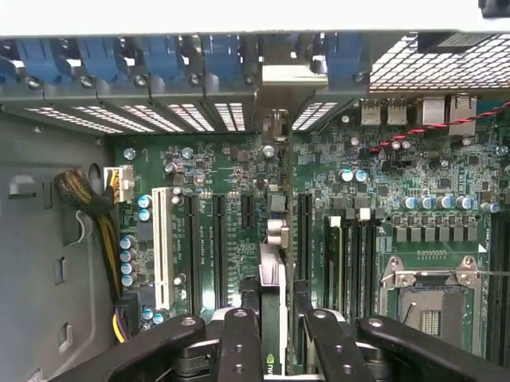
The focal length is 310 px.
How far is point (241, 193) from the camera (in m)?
0.228
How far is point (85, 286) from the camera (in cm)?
19.7
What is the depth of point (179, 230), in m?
0.229
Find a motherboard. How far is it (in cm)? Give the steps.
Pixel: (386, 236)
Opposite edges: (119, 204), (490, 233)
Apparent size = sqrt((490 - 119)**2 + (233 - 204)**2) = 372 px
Physical size ~ 27.5 cm
Distance from the camera = focal length * physical size / apparent size = 310 * 27.5 / 372 = 22.9 cm
